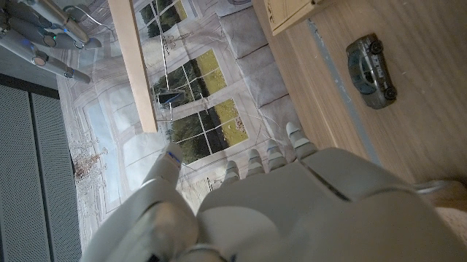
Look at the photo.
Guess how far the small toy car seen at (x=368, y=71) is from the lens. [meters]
0.168 m from the camera.

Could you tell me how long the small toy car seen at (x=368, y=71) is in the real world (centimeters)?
It measures roughly 7.0 cm.

